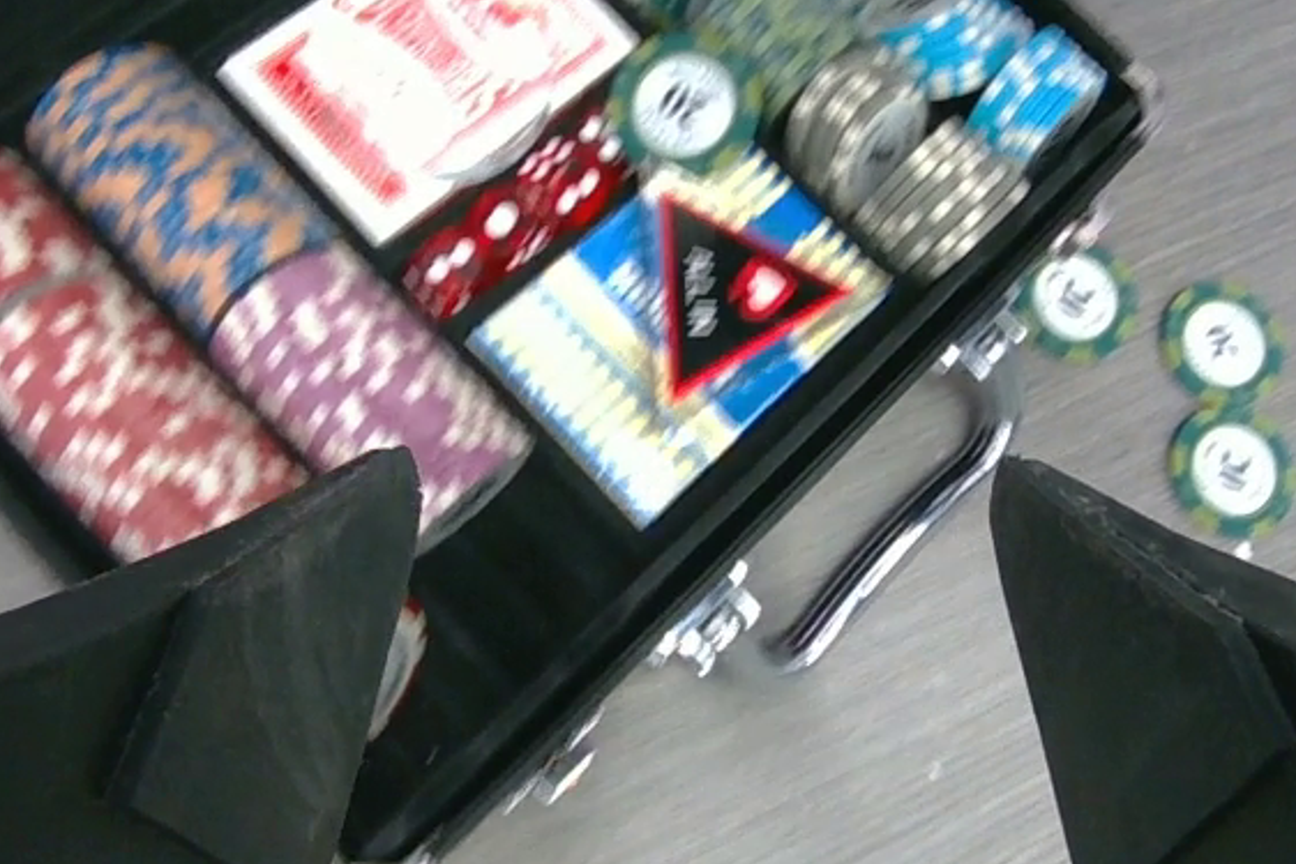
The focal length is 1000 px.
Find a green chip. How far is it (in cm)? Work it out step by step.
Pixel: (1232, 475)
Opposite edges: (1231, 406), (1231, 537)
Size in pixels = 537 - 406 = 131 px
Actual size ~ 4.0 cm
Depth = focal length * actual size / size in pixels = 1000 * 4.0 / 131 = 30.5 cm
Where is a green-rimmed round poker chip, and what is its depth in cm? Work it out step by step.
Pixel: (688, 100)
Opposite edges: (611, 90), (759, 114)
Size in pixels = sqrt((759 - 611)**2 + (114 - 90)**2) = 150 px
Actual size ~ 4.0 cm
Depth = focal length * actual size / size in pixels = 1000 * 4.0 / 150 = 26.7 cm
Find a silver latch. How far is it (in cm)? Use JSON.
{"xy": [722, 618], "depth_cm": 23.5}
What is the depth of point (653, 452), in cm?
24.5
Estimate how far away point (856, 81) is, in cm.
26.4
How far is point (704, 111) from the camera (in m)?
0.263
